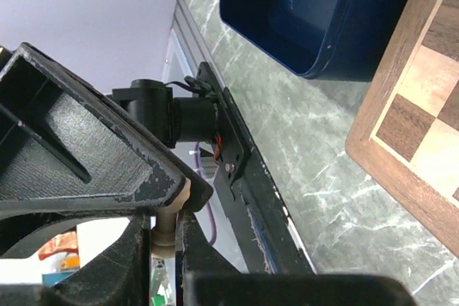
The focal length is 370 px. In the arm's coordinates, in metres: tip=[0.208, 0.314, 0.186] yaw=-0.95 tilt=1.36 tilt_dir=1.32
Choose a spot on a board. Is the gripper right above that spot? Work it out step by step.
Board: at (445, 140)
Spot straight below the gripper: (171, 215)
Gap right in the picture ≈ -0.002 m
Gap up in the picture ≈ 0.032 m
Picture right, in the arm's axes = (cos(yaw), sin(yaw)) = (cos(-0.95), sin(-0.95)) = (0.582, -0.813)
Picture up, in the arm's axes = (-sin(yaw), cos(yaw)) = (0.813, 0.582)
Move = gap right × picture right + gap up × picture up = -0.002 × (0.582, -0.813) + 0.032 × (0.813, 0.582) = (0.025, 0.020) m
New position = tip + move = (0.208, 0.314) + (0.025, 0.020) = (0.233, 0.334) m
Distance to move = √(0.025² + 0.020²) = 0.032 m
Lined up (within 0.02 m)? 0.032 ≥ 0.02, so no
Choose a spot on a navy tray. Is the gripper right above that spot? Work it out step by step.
Navy tray: at (316, 11)
Spot straight below the gripper: (171, 215)
Gap right in the picture ≈ -0.135 m, ignoring height (the point only appears right of the landing spot because of the viewpoint)
Gap up in the picture ≈ 0.153 m
Picture right, in the arm's axes = (cos(yaw), sin(yaw)) = (cos(-0.95), sin(-0.95)) = (0.582, -0.813)
Picture up, in the arm's axes = (-sin(yaw), cos(yaw)) = (0.813, 0.582)
Move = gap right × picture right + gap up × picture up = -0.135 × (0.582, -0.813) + 0.153 × (0.813, 0.582) = (0.046, 0.199) m
New position = tip + move = (0.208, 0.314) + (0.046, 0.199) = (0.254, 0.513) m
Distance to move = √(0.046² + 0.199²) = 0.204 m
Lined up (within 0.02 m)? 0.204 ≥ 0.02, so no
